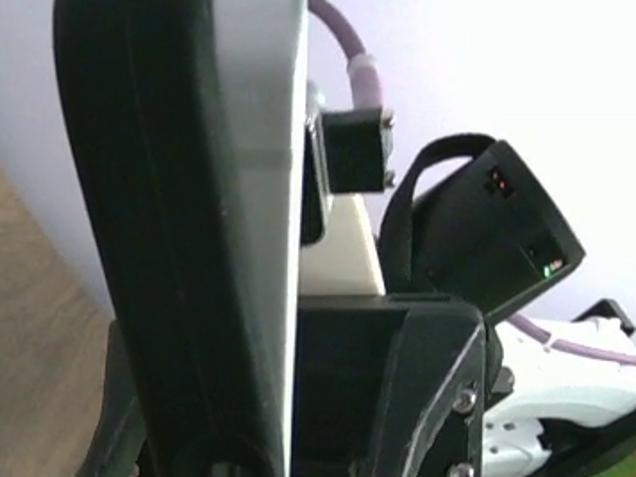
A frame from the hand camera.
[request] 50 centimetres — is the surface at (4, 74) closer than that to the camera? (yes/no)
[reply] No.
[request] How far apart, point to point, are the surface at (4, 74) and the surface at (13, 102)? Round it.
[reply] 3 centimetres.
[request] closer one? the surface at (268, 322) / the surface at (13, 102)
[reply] The surface at (268, 322).
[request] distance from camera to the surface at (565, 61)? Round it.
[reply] 73 centimetres.
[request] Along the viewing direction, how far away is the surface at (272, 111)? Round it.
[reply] 7 centimetres.
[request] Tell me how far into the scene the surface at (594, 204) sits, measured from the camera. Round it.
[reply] 76 centimetres.
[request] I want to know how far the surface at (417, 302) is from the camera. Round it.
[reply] 21 centimetres.
